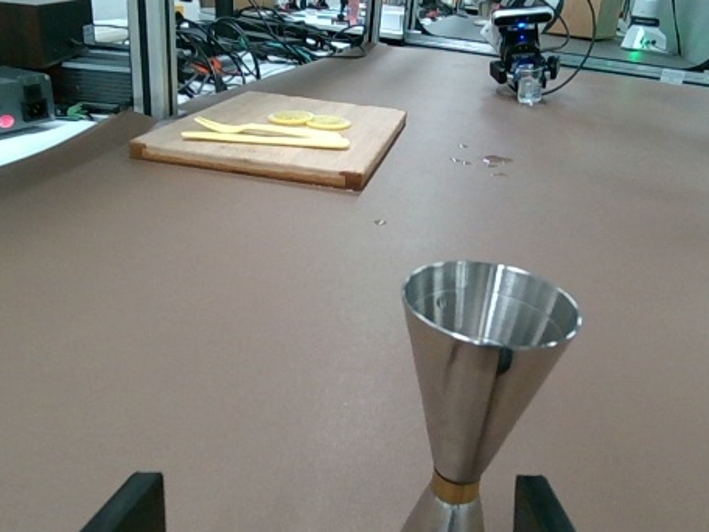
Say which is nearer to the lens: the surface at <0, 360> or the surface at <179, 147>. Use a full sentence.
Comparing the surface at <0, 360> with the surface at <179, 147>, the nearer to the camera is the surface at <0, 360>.
How far into the scene is the surface at <428, 128>, counting from the camera, in mm? Use a full sentence.
The surface at <428, 128> has a depth from the camera of 851 mm.
which is deeper the surface at <212, 252> or the surface at <597, 156>
Use a full sentence.
Comparing the surface at <212, 252> with the surface at <597, 156>, the object at greater depth is the surface at <597, 156>.
From the camera, how far is the surface at <650, 153>, in mm? Use a full sentence.
Seen from the camera, the surface at <650, 153> lies at a depth of 840 mm.
What is the depth value of the surface at <538, 114>, in mm? Use a full sentence.
The z-distance from the camera to the surface at <538, 114> is 1035 mm.
Give the 3D distance separating the surface at <650, 153> and the surface at <179, 147>. In mm, please. Use a full sentence.
In the real scene, the surface at <650, 153> and the surface at <179, 147> are separated by 643 mm, point to point.
How much is the distance from the surface at <212, 252> to the surface at <0, 360>, in mm? Use a full sentence.
The surface at <212, 252> and the surface at <0, 360> sit about 159 mm from each other.
